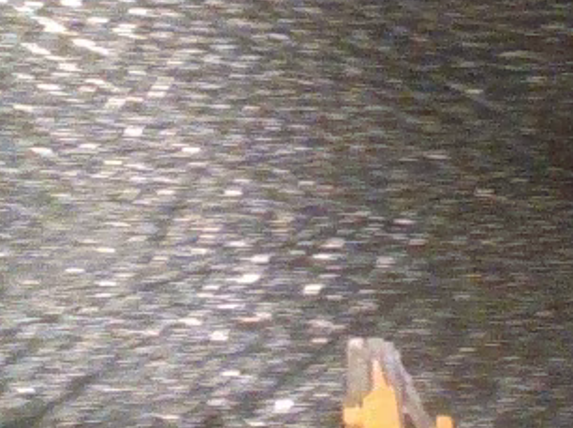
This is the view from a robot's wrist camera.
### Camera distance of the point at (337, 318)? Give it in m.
approximately 0.345m

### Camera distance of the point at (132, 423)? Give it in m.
approximately 0.330m

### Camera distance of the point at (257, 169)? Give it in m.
approximately 0.355m

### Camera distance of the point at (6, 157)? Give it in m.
approximately 0.346m

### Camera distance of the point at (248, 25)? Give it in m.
approximately 0.367m

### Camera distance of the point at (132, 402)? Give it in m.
approximately 0.332m

